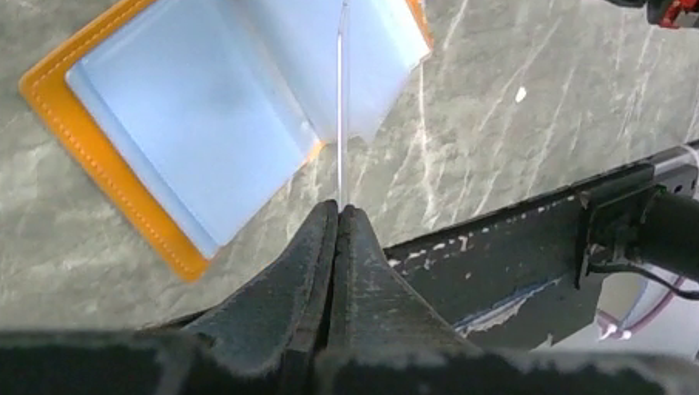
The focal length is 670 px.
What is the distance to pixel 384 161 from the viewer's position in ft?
1.096

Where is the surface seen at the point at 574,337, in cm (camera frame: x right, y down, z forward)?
(18.2, 11.2, 54.2)

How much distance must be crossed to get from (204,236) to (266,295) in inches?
6.94

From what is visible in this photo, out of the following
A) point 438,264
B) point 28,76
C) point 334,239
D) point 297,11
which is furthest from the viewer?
point 438,264

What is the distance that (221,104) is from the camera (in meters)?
0.251

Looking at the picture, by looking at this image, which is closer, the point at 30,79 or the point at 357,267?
the point at 357,267

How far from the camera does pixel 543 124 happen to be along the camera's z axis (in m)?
0.422

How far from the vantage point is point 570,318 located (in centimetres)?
52.4

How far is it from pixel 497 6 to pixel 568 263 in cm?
22.7

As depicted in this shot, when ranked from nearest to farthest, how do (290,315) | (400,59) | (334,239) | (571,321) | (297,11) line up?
(290,315) < (334,239) < (297,11) < (400,59) < (571,321)

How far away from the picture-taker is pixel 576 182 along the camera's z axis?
48.7 cm

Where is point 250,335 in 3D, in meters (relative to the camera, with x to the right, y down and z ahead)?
(-0.011, 0.016, 0.079)

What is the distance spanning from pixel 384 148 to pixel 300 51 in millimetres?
83

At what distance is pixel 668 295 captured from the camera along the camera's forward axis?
25.90 inches

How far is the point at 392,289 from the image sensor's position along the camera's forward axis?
96 mm

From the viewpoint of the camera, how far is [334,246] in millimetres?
115

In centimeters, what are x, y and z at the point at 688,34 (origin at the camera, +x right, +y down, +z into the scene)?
(28.2, -13.5, 53.2)

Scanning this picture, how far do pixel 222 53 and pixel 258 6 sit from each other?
0.90 inches

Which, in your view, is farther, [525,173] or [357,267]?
[525,173]

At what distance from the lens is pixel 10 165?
0.217 meters

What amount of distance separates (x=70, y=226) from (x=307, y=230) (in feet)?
0.470

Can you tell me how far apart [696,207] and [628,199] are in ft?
0.171
